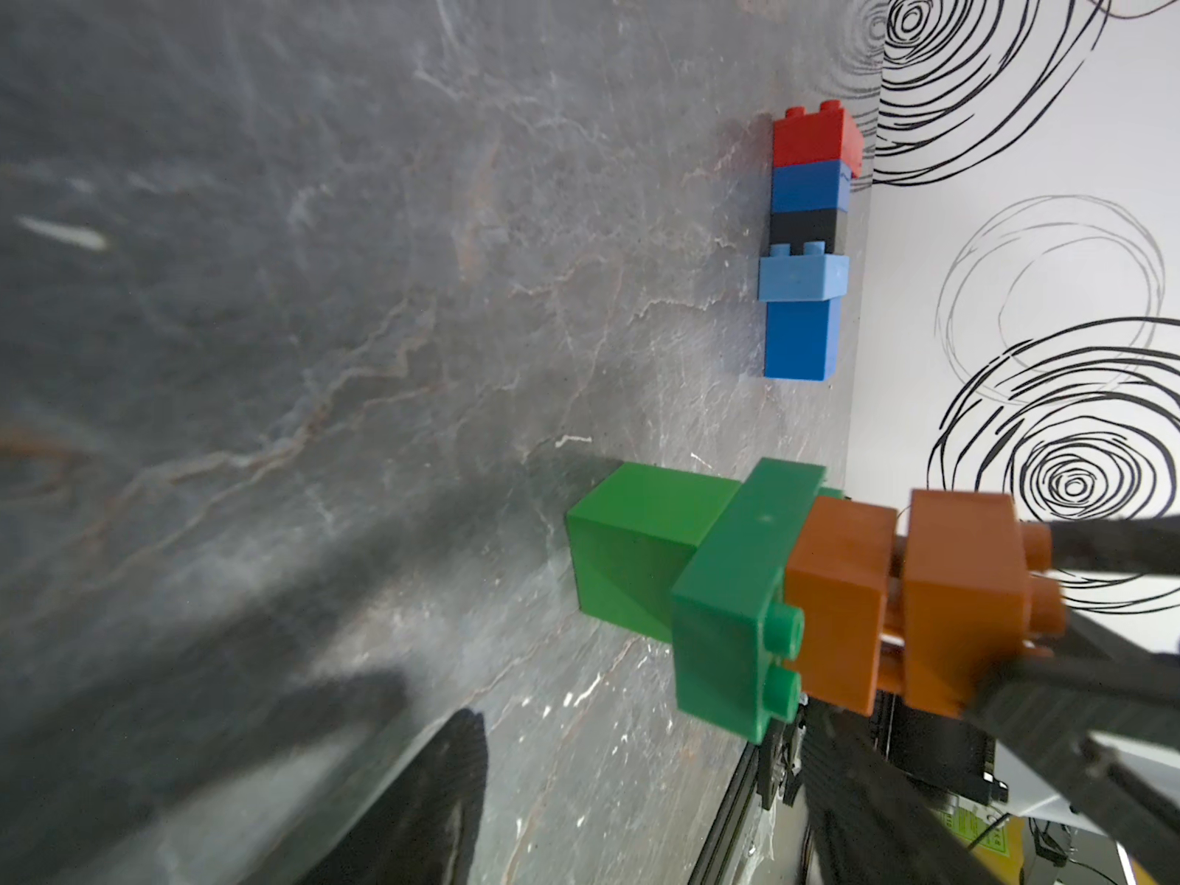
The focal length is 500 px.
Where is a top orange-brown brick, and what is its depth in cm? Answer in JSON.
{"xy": [958, 599], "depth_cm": 8.7}
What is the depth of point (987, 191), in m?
0.526
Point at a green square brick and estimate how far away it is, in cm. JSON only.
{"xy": [636, 544], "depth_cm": 12.4}
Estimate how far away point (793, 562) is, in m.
0.104
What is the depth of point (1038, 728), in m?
0.086
